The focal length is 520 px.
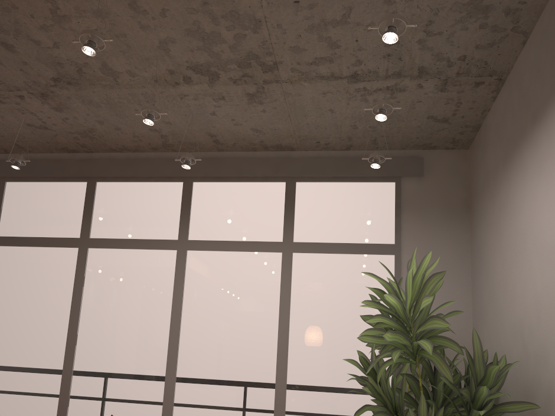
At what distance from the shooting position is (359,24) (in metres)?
3.23

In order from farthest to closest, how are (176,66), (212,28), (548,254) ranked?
1. (176,66)
2. (212,28)
3. (548,254)

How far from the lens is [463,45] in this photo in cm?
338

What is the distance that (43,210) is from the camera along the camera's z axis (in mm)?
5306

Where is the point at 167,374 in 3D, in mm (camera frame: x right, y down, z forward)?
(-1008, 1525, 4637)

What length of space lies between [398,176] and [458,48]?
162 cm

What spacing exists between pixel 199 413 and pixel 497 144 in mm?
3306

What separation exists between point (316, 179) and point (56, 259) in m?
2.69

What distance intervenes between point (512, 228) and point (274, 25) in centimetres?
198

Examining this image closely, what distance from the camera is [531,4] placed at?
300 centimetres

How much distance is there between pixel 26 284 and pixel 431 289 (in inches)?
158

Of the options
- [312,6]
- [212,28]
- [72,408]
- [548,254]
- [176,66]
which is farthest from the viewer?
[72,408]

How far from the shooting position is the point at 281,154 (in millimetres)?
5119

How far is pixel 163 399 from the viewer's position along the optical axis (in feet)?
15.0

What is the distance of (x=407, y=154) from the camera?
4.94m

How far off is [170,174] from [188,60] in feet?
5.56

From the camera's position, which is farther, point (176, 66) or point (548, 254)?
point (176, 66)

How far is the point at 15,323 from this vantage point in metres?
4.99

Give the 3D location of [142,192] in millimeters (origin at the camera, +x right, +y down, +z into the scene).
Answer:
(-1345, -157, 5210)

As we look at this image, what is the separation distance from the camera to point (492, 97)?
396cm

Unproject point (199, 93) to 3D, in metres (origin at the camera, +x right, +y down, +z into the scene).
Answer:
(-0.60, -0.88, 4.13)

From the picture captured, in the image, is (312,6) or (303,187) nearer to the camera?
(312,6)

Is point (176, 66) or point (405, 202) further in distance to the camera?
point (405, 202)
